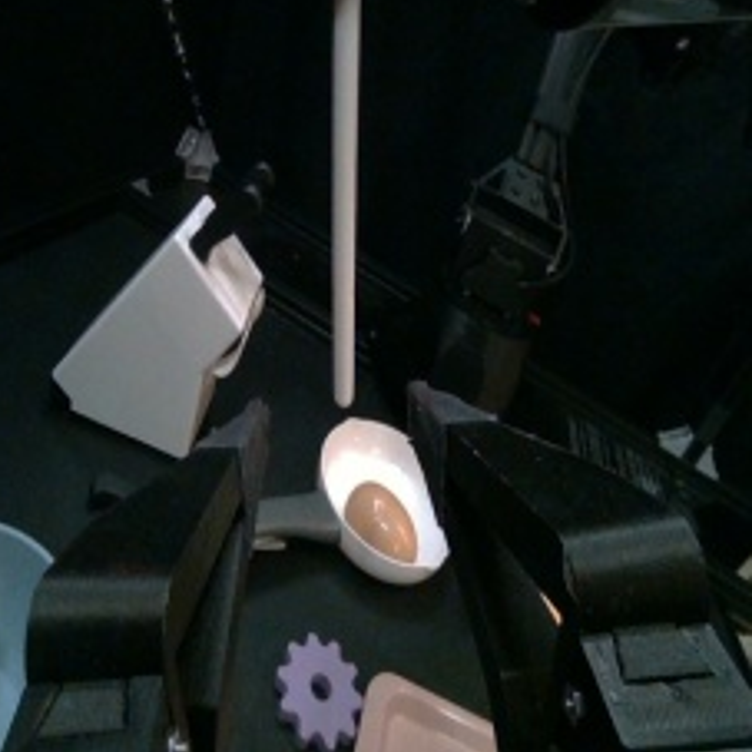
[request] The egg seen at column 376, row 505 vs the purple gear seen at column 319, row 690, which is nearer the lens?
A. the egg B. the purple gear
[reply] B
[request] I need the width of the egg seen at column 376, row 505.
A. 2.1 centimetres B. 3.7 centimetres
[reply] B
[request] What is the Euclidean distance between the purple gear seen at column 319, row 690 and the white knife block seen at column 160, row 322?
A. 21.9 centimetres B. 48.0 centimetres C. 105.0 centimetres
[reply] A
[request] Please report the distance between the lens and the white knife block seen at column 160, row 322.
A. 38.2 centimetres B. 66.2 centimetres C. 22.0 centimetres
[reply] A
